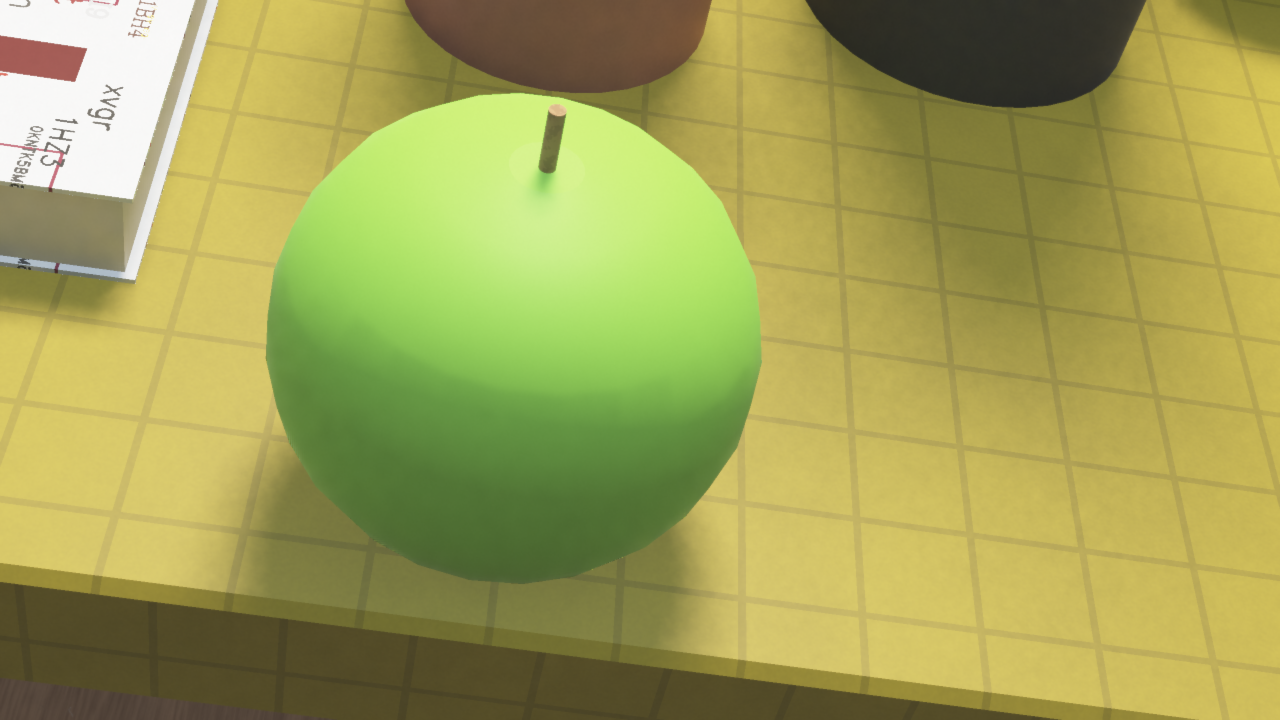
<question>What's the distance from my viewpoint to the spot at (736, 468)? Reply in plain English.</question>
<answer>Close to 0.314 m.</answer>
<question>Which one is deeper in the image, the spot at (567, 448) or the spot at (934, 40)? Reply in plain English.</question>
<answer>The spot at (934, 40) is the farther one.</answer>
<question>Am I right that the spot at (706, 433) is closer to the camera than the spot at (1030, 35), or not?</question>
<answer>yes</answer>
<question>Tell me how far it is between the spot at (706, 433) and the spot at (446, 459). Reply in plain English.</question>
<answer>Just about 0.037 m.</answer>
